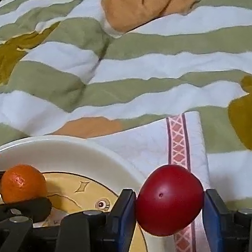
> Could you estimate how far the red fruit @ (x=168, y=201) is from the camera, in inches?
That's 5.3 in.
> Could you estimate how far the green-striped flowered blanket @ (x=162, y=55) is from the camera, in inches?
That's 25.5 in.
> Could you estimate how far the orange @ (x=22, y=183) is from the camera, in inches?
That's 8.9 in.
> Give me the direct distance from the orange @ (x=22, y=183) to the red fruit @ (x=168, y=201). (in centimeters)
Around 14.0 cm.
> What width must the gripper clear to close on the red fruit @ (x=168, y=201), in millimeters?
Around 26 mm, I'd say.
